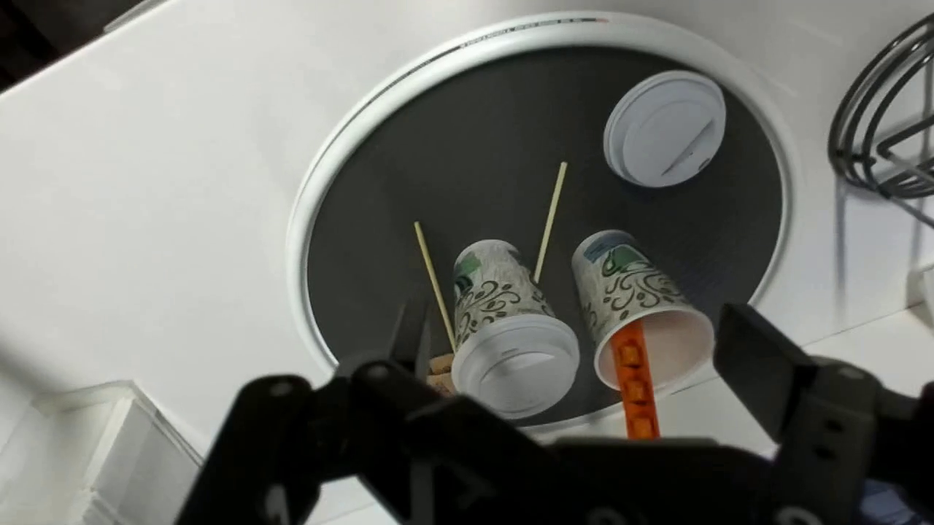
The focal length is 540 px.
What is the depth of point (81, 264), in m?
0.433
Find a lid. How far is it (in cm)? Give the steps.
Pixel: (662, 133)
Edges: (646, 186), (684, 70)
Apparent size = sqrt((684 - 646)^2 + (186 - 70)^2) = 122 px
True size: about 8.6 cm
Distance = focal length * true size / apparent size = 540 * 8.6 / 122 = 38.1 cm
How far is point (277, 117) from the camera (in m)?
0.378
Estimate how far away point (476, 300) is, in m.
0.390
